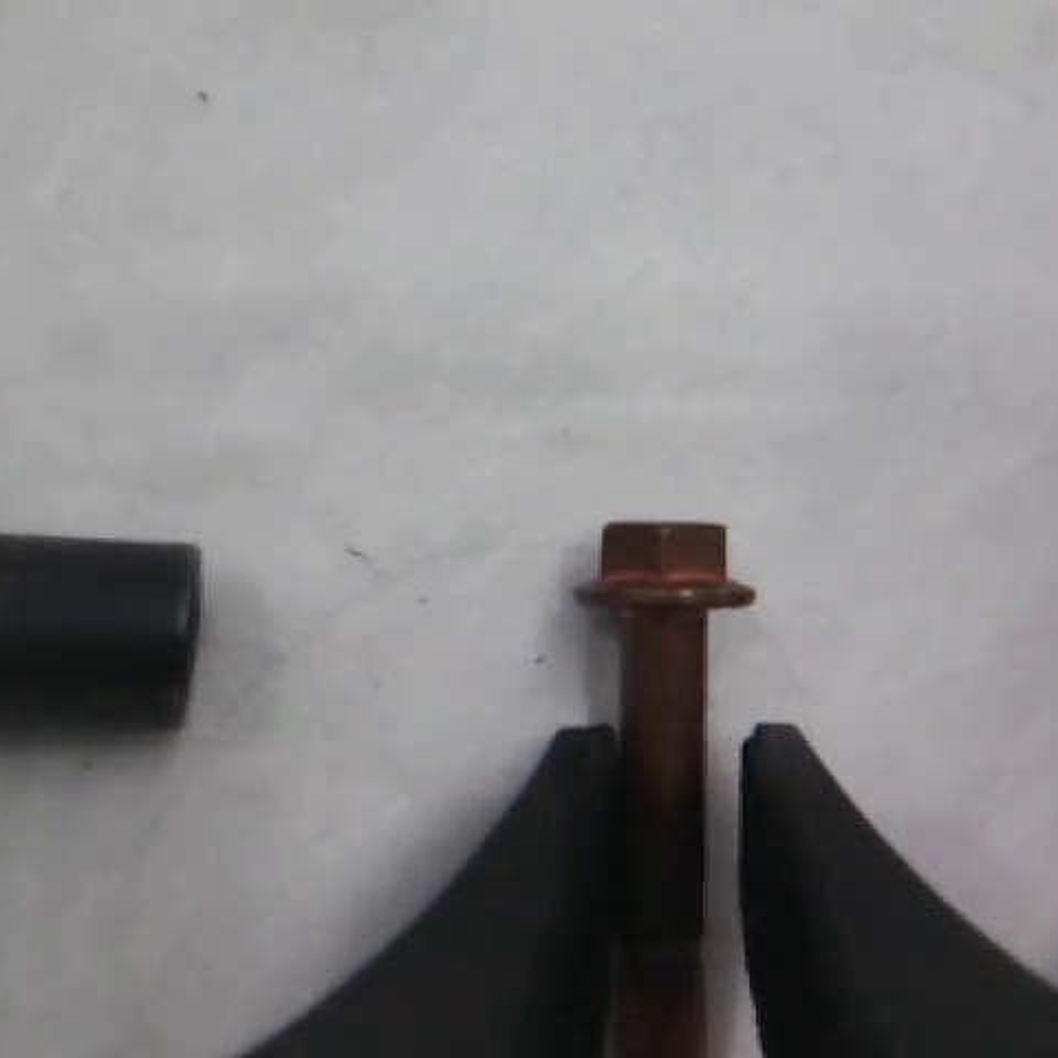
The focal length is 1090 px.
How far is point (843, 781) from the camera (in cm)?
13.2
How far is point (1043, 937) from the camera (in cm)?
13.8
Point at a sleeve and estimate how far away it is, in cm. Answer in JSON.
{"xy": [69, 629], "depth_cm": 9.7}
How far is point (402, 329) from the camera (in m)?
0.122
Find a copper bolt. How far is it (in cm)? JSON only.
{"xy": [664, 660], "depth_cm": 11.4}
